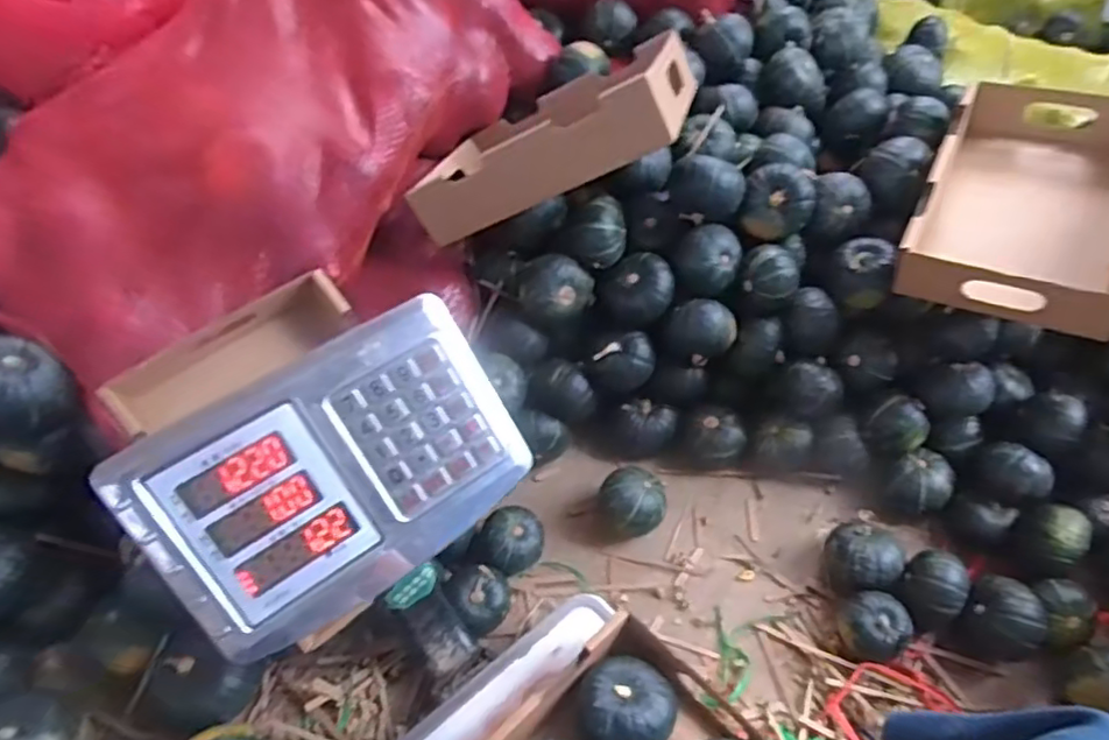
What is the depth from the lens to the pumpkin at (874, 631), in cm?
73.5
